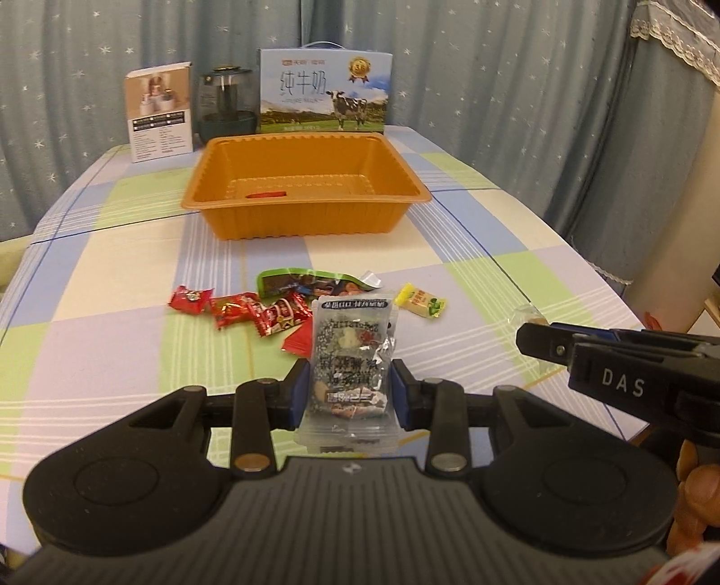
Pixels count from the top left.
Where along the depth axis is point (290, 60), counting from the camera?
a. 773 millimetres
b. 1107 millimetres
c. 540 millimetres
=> c
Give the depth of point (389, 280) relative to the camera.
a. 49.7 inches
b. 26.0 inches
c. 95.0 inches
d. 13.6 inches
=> d
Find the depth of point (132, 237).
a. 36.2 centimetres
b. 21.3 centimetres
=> a
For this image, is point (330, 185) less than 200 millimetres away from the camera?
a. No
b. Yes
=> a
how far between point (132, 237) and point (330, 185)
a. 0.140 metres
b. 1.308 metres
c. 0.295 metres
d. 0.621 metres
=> c
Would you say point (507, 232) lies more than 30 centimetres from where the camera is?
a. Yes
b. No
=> a
